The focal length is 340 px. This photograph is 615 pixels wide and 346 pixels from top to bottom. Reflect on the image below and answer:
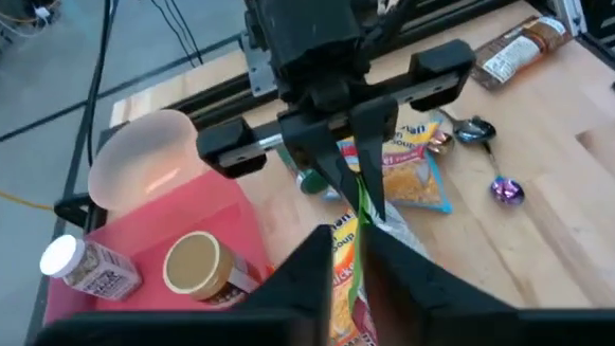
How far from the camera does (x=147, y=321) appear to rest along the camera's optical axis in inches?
1.37

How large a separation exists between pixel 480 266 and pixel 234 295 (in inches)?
9.60

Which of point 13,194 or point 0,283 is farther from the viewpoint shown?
point 13,194

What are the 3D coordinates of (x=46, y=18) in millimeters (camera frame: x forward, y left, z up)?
(3498, 2673, 1579)

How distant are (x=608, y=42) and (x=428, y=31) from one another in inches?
14.40

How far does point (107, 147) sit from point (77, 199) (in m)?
0.093

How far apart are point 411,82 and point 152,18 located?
331.0 cm

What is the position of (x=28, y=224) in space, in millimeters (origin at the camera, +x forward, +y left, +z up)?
(1969, 1613, -300)

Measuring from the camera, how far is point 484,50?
46.8cm

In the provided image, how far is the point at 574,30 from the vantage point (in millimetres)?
447

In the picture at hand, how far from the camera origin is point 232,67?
62.9 centimetres

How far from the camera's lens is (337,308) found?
32.5cm

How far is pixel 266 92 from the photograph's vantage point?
54.7 cm

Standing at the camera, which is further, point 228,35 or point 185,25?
point 185,25

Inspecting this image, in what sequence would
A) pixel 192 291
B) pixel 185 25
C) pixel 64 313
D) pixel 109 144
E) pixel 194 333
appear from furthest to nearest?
1. pixel 185 25
2. pixel 109 144
3. pixel 64 313
4. pixel 192 291
5. pixel 194 333

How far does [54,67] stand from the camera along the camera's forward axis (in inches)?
113.80

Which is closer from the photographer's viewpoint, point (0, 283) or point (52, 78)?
point (0, 283)

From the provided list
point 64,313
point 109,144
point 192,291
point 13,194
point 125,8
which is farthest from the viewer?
point 125,8

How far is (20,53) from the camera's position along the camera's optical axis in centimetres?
326.6

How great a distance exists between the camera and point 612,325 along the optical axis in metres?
0.033

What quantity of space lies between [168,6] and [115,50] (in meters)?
0.575

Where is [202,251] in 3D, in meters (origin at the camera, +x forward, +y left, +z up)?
(0.314, 0.096, -0.072)
